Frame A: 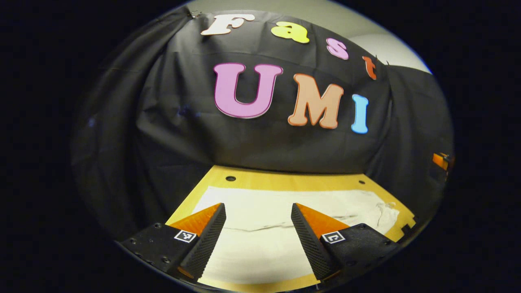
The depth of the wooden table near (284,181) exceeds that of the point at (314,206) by 20.9 centimeters.
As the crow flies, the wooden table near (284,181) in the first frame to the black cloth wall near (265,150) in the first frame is 20.7 centimeters.
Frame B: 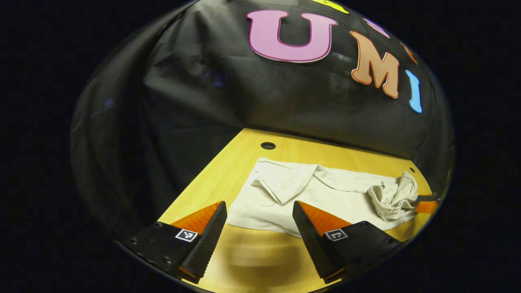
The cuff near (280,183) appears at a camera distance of 25.8 centimeters.
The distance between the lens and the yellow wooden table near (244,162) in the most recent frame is 36.0 centimeters.
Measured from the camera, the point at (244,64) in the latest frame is 36.9 centimeters away.
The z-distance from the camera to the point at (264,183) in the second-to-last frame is 54.1 centimeters.
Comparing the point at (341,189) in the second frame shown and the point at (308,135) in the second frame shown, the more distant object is the point at (308,135) in the second frame shown.
